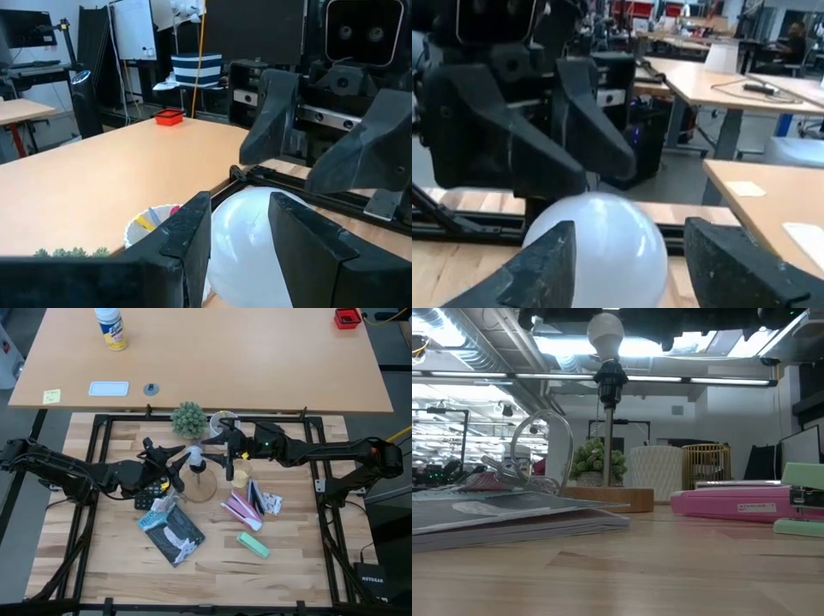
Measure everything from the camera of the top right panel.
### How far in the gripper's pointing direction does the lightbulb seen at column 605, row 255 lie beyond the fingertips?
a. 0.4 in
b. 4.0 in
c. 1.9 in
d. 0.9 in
a

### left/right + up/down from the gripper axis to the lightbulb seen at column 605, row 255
0.3 in to the left, 0.5 in down

